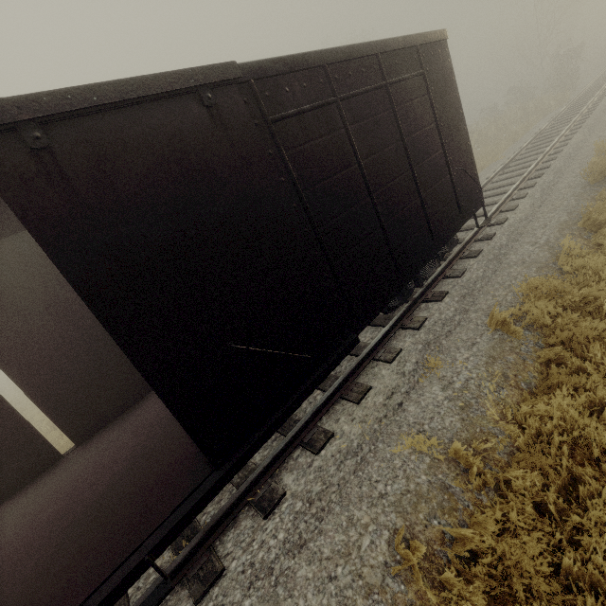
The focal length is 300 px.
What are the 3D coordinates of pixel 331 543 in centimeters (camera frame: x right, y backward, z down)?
(33, -344, 272)

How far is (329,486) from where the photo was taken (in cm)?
398

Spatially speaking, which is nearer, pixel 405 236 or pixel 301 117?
pixel 301 117

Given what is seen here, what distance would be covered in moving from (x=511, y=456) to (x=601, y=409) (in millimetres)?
1296

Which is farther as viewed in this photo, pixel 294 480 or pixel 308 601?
pixel 294 480

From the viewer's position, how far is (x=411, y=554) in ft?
9.44

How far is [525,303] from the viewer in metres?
5.64

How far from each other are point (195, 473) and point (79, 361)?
11.1 ft

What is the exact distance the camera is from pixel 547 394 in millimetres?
4168

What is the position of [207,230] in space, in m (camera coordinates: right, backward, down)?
(-0.97, -3.10, -0.74)

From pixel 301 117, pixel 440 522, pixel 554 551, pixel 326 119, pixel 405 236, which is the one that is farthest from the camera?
pixel 405 236

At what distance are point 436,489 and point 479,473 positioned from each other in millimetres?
561

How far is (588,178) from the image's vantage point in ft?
29.4

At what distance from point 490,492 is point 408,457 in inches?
36.0

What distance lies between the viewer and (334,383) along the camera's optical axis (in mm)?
5297

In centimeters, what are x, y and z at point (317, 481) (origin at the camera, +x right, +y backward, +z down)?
(20, -406, 239)

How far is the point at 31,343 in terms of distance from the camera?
4812 mm

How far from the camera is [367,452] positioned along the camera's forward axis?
4.26 meters

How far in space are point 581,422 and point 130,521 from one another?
201 inches

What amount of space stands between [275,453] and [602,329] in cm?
535

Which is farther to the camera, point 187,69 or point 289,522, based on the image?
point 289,522

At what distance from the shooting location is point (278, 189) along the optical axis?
3.64m

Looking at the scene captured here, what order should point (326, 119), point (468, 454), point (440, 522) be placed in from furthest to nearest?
point (326, 119)
point (468, 454)
point (440, 522)
